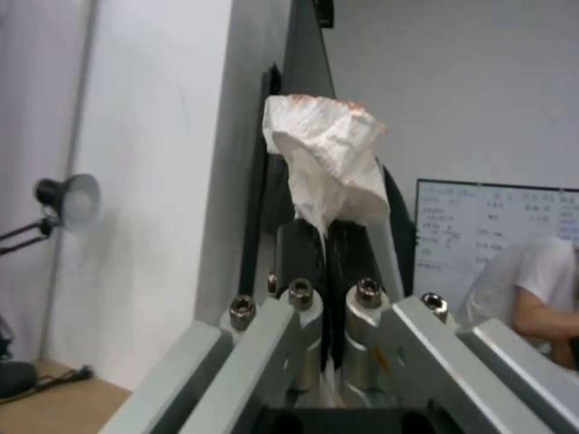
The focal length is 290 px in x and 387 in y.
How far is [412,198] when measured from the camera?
2.731m

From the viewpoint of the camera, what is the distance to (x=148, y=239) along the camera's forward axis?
910mm

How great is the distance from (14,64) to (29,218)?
430 mm

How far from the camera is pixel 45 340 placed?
3.246 ft

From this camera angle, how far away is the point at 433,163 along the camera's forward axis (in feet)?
8.854

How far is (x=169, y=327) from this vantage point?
2.788 feet

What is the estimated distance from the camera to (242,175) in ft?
3.354

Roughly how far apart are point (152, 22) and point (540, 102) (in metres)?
3.002

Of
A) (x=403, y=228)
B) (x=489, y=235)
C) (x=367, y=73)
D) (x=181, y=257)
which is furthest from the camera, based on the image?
(x=367, y=73)

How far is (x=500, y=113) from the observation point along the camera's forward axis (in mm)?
2563

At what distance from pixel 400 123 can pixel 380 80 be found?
1.271 ft

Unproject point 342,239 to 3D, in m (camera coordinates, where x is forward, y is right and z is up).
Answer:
(0.116, 0.021, -0.006)

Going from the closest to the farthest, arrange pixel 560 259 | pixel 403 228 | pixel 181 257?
pixel 181 257 < pixel 560 259 < pixel 403 228

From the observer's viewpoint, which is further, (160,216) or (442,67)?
(442,67)

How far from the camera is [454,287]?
2507 mm

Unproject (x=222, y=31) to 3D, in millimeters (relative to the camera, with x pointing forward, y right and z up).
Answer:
(886, -207, 424)

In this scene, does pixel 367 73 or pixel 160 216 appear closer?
pixel 160 216

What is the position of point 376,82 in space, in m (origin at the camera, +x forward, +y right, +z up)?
(2.913, 0.852, 1.010)

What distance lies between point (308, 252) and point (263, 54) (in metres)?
1.092

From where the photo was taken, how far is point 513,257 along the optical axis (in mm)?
1363

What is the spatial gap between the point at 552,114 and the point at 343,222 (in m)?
3.250

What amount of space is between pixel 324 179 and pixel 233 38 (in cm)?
91.8

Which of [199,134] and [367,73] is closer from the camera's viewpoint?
[199,134]
